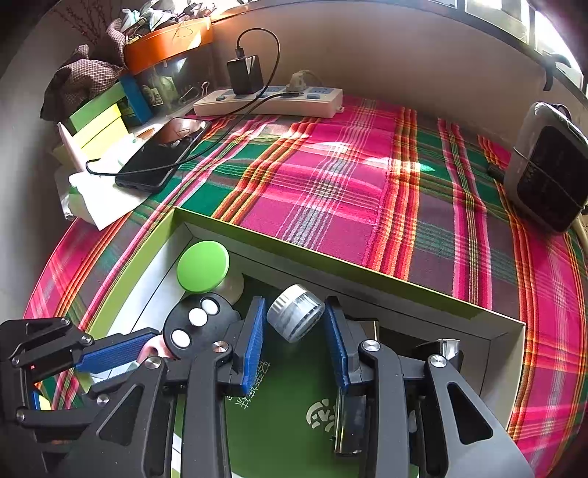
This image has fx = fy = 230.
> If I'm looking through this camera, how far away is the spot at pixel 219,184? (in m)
0.206 metres.
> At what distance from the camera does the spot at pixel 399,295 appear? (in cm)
10.5 centimetres.
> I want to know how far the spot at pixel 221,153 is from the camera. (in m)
0.245 metres.
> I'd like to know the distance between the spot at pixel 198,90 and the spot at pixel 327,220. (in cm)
52.0 centimetres.
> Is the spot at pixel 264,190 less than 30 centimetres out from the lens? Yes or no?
Yes.
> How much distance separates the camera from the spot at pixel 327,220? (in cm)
17.0 centimetres.
